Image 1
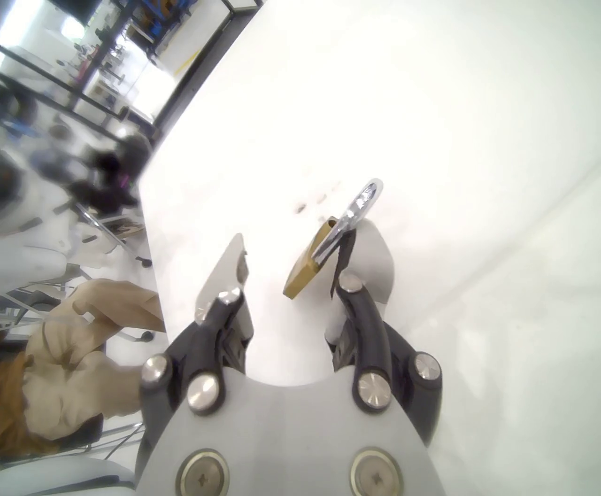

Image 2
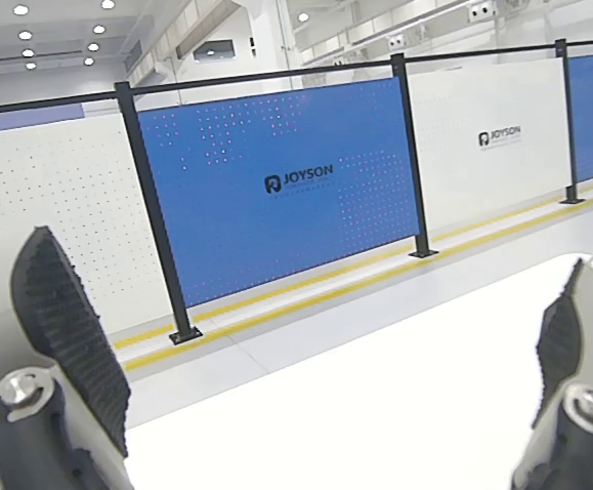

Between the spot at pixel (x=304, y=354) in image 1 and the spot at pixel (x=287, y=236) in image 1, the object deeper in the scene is the spot at pixel (x=287, y=236) in image 1.
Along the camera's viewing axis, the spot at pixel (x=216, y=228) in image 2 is 235.6 centimeters out.
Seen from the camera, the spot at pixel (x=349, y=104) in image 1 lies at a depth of 18.4 centimeters.
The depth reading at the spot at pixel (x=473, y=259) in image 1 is 11.0 centimeters.
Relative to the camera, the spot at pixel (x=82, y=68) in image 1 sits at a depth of 221.9 centimeters.
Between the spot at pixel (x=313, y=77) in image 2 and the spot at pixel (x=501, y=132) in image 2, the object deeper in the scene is the spot at pixel (x=501, y=132) in image 2.
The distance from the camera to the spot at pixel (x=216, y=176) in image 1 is 26.8 centimeters.
